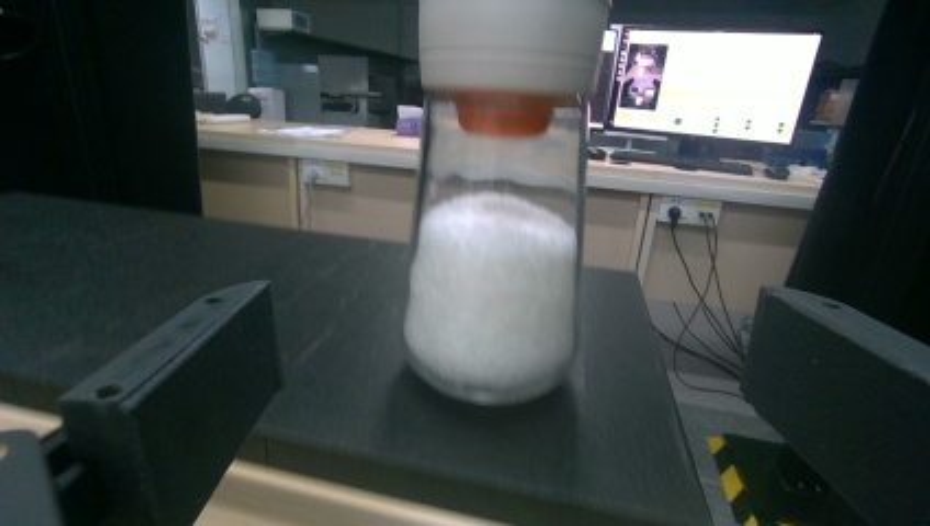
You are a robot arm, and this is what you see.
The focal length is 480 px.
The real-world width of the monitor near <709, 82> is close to 0.33 m.
